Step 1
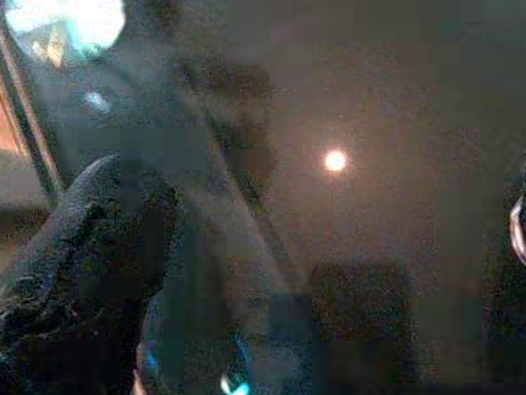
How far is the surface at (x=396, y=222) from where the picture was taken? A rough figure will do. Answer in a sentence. The surface at (x=396, y=222) sits 12 centimetres from the camera.
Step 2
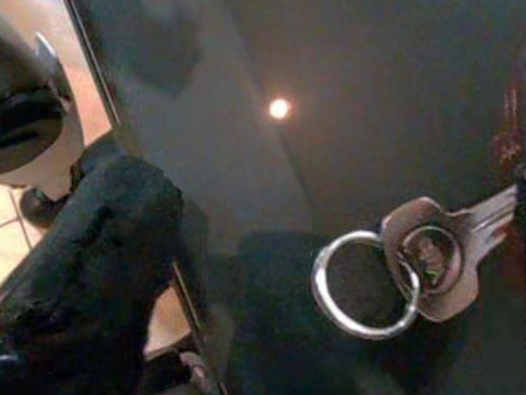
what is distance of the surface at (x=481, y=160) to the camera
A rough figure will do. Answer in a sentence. The surface at (x=481, y=160) is at a depth of 13 centimetres.
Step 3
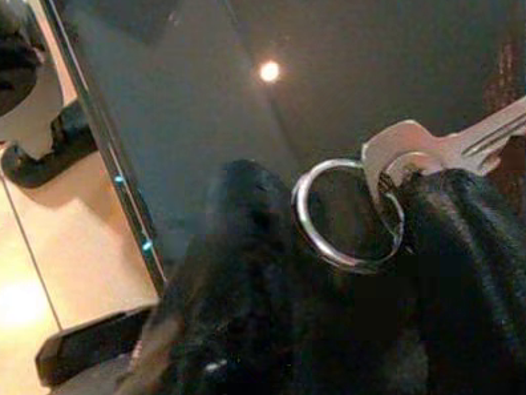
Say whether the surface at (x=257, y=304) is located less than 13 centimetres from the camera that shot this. Yes.
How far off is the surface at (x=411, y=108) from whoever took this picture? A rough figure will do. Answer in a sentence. The range from the camera to the surface at (x=411, y=108) is 11 centimetres.
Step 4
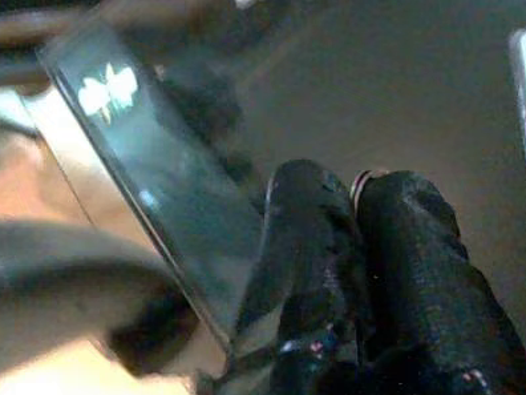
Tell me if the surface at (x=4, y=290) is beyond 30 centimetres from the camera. Yes.
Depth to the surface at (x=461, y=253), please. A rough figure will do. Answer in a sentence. The distance between the lens and the surface at (x=461, y=253) is 7 centimetres.
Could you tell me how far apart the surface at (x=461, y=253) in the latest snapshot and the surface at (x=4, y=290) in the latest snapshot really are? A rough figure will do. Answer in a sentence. Measured point to point, the surface at (x=461, y=253) in the latest snapshot and the surface at (x=4, y=290) in the latest snapshot are 34 centimetres apart.
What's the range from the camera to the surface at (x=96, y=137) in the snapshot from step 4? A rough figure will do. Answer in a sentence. Looking through the camera, the surface at (x=96, y=137) in the snapshot from step 4 is about 24 centimetres away.
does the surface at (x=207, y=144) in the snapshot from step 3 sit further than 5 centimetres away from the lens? Yes.
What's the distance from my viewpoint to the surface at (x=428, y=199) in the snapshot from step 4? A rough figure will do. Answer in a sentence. The z-distance from the camera to the surface at (x=428, y=199) in the snapshot from step 4 is 8 centimetres.
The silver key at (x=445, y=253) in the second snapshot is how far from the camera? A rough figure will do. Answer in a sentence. The estimated depth of the silver key at (x=445, y=253) in the second snapshot from the camera is 12 centimetres.
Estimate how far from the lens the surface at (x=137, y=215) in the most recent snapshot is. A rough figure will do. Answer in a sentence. As far as I can tell, the surface at (x=137, y=215) in the most recent snapshot is 22 centimetres from the camera.
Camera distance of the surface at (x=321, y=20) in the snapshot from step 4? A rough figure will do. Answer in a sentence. Relative to the camera, the surface at (x=321, y=20) in the snapshot from step 4 sits at a depth of 22 centimetres.
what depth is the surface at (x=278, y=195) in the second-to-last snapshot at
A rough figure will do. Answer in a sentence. Along the camera's viewing axis, the surface at (x=278, y=195) in the second-to-last snapshot is 9 centimetres out.
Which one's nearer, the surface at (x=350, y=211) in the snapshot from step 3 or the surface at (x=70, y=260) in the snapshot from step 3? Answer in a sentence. Out of the surface at (x=350, y=211) in the snapshot from step 3 and the surface at (x=70, y=260) in the snapshot from step 3, closest to the camera is the surface at (x=350, y=211) in the snapshot from step 3.
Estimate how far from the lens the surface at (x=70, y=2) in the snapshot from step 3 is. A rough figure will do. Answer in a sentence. The distance from the camera to the surface at (x=70, y=2) in the snapshot from step 3 comes out to 12 centimetres.
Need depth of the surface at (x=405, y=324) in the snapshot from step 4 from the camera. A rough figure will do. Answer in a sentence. In camera coordinates, the surface at (x=405, y=324) in the snapshot from step 4 has a depth of 6 centimetres.
